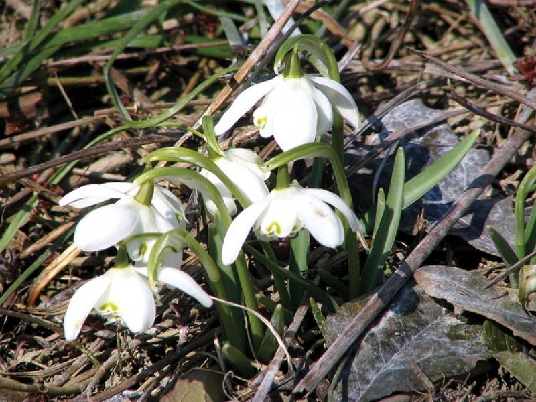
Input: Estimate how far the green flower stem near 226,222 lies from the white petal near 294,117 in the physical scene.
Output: 0.042 m
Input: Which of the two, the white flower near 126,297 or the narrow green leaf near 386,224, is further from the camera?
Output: The narrow green leaf
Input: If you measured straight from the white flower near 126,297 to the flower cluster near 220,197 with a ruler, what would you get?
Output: 0.048 m
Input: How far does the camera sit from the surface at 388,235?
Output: 0.326 m
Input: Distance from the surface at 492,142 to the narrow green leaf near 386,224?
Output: 0.118 m
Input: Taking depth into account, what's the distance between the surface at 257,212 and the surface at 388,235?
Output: 0.072 m
